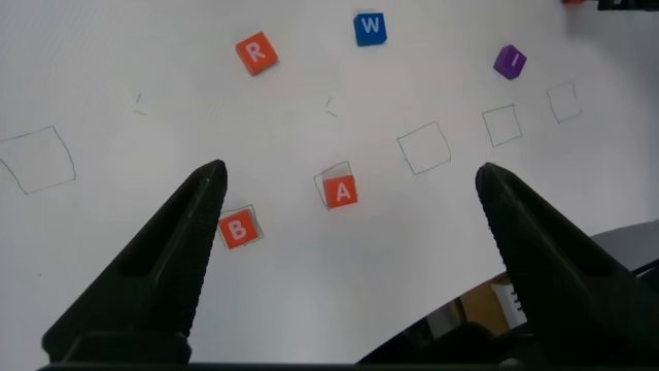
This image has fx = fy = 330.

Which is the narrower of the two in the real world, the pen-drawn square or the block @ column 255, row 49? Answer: block
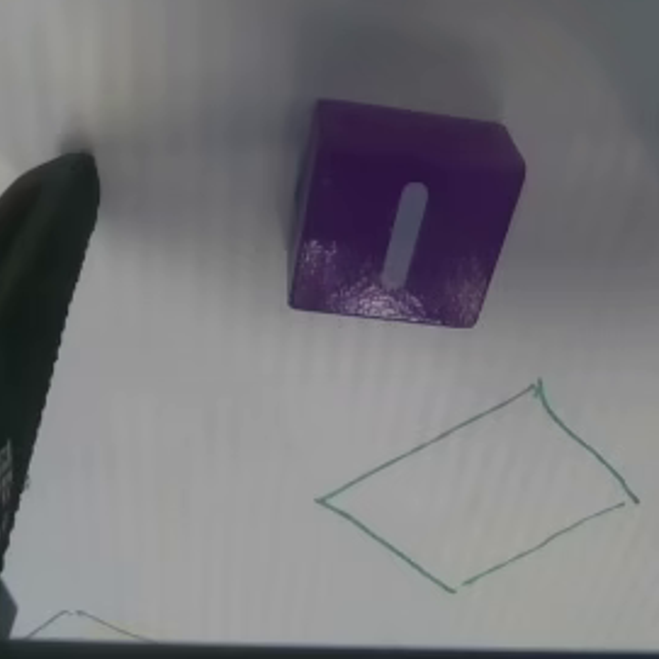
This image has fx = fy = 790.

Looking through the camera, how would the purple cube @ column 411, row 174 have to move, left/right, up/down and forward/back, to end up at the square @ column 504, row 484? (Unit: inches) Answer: right: 1.0 / down: 2.4 / forward: 2.2
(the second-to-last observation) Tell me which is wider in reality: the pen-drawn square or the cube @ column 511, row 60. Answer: pen-drawn square
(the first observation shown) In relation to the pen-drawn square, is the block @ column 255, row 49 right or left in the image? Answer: left
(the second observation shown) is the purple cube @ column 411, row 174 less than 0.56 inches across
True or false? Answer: false
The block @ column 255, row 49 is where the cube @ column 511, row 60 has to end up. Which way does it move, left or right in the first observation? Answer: left
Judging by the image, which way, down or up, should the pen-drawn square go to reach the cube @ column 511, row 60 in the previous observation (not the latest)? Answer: up
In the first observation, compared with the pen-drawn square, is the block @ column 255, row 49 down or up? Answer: up
